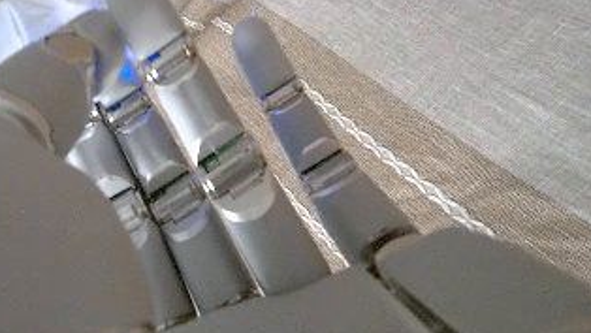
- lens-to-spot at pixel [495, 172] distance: 46.0 cm
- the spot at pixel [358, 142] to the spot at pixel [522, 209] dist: 17.0 cm
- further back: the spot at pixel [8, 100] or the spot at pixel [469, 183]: the spot at pixel [469, 183]
